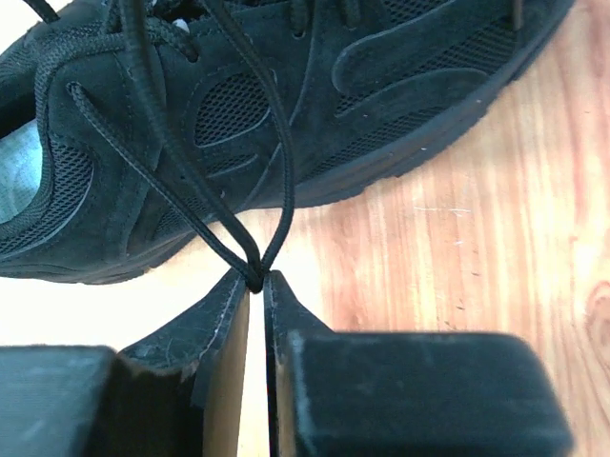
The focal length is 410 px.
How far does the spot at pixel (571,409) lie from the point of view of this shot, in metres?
0.171

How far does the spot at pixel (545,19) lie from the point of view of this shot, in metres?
0.136

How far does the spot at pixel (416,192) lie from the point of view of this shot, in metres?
0.182

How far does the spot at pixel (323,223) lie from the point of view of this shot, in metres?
0.193

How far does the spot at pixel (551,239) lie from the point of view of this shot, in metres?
0.170

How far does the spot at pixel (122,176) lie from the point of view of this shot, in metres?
0.120

